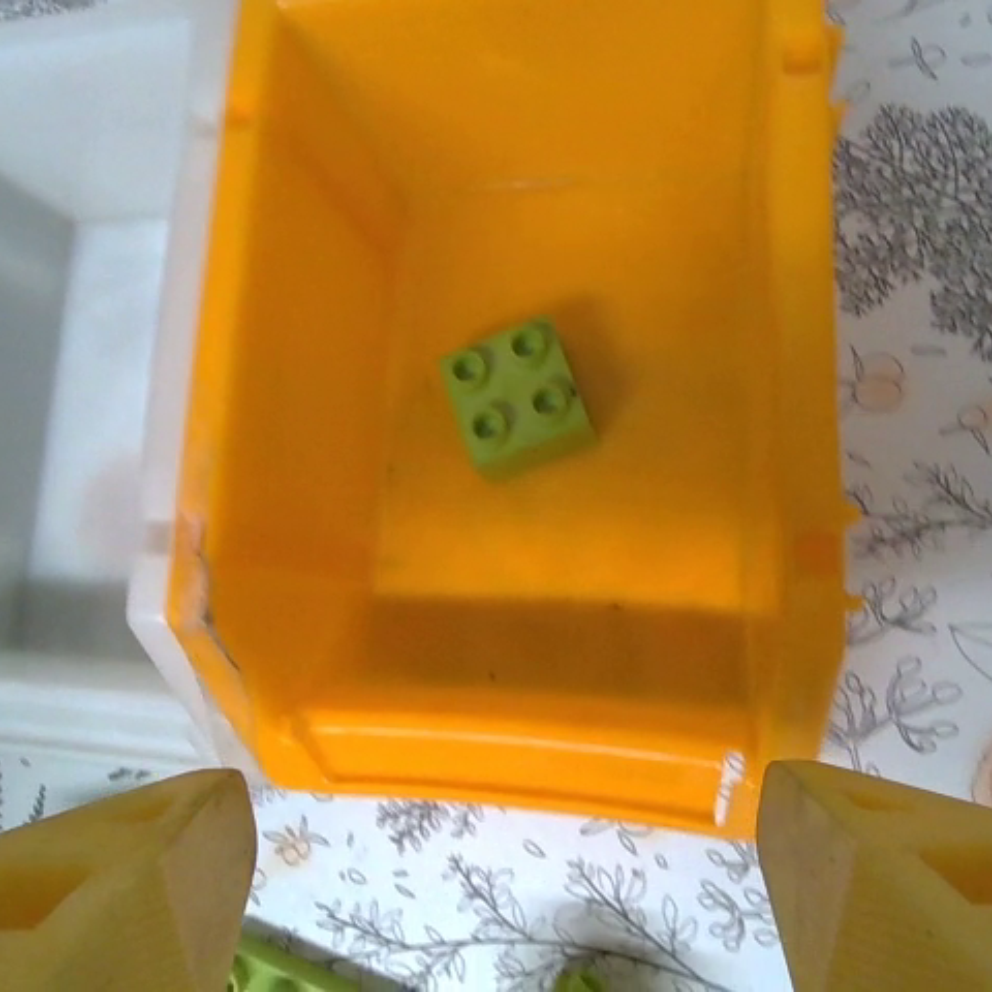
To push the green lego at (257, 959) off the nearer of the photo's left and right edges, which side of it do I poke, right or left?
right
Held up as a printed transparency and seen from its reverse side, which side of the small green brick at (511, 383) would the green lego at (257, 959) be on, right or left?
right
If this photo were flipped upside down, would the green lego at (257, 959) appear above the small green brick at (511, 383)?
yes
